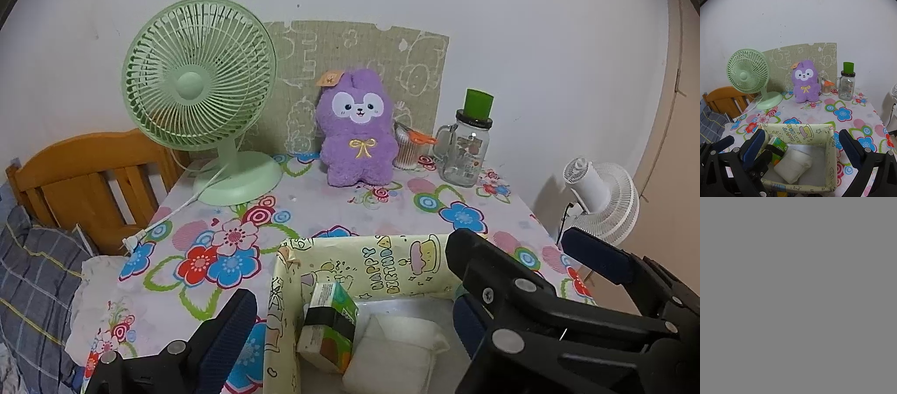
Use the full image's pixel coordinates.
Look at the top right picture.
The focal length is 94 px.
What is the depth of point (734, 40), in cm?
39.9
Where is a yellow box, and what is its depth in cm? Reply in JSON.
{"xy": [830, 150], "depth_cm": 16.6}
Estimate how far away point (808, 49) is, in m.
0.443
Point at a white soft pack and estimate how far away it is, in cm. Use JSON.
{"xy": [794, 165], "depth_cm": 19.0}
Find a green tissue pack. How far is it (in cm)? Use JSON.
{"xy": [778, 145], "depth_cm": 23.1}
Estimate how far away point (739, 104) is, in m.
0.680
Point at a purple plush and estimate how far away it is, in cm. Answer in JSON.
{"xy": [806, 82], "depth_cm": 43.2}
